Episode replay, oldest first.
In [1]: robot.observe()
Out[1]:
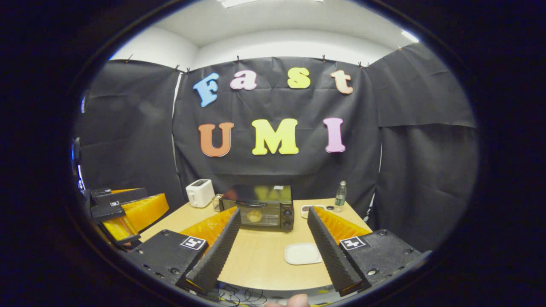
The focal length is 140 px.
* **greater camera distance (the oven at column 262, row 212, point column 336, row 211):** Point column 336, row 211.
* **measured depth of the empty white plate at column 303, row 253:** 0.403 m.
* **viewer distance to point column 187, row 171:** 1.008 m.
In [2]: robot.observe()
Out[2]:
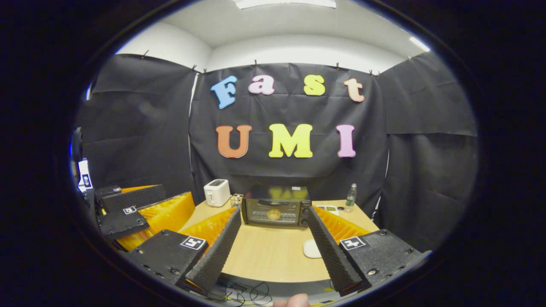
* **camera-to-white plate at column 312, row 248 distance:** 0.447 m.
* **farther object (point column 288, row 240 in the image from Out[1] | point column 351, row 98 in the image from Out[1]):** Point column 351, row 98 in the image from Out[1].
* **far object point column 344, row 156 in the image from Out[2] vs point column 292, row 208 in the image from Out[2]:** Point column 344, row 156 in the image from Out[2].
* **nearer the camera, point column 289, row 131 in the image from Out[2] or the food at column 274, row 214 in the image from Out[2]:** The food at column 274, row 214 in the image from Out[2].
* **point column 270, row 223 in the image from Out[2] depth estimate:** 0.632 m.
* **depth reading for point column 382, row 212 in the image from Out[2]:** 0.839 m.
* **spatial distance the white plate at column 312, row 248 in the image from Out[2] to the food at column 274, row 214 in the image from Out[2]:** 0.281 m.
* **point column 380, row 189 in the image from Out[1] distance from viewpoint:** 0.859 m.
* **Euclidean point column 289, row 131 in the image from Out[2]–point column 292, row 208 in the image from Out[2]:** 0.708 m.
